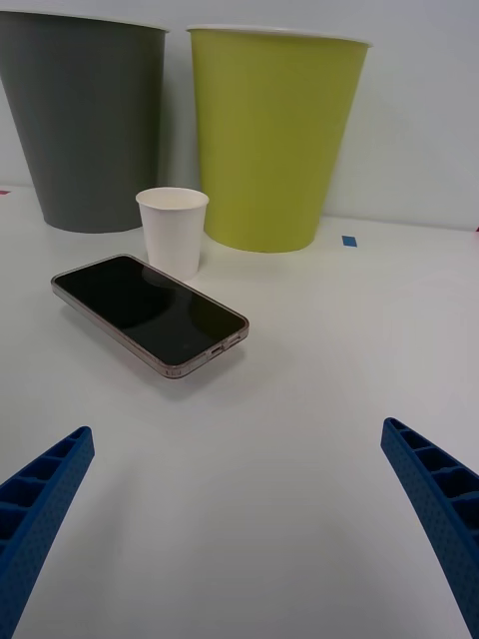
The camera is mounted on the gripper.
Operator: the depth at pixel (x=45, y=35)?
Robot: 37.8cm
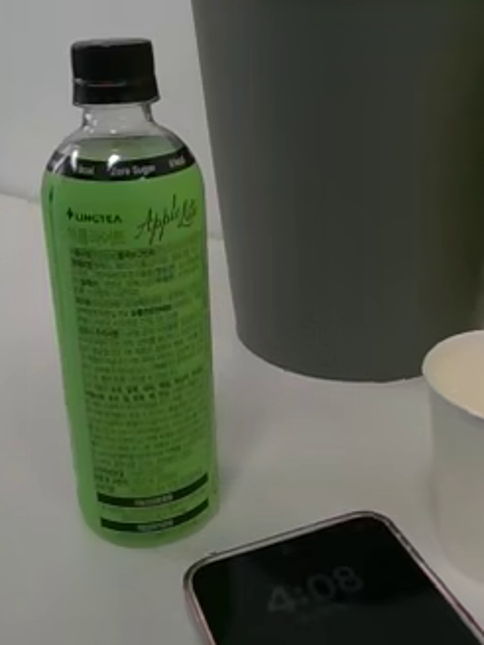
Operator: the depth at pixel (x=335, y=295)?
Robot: 43.2cm
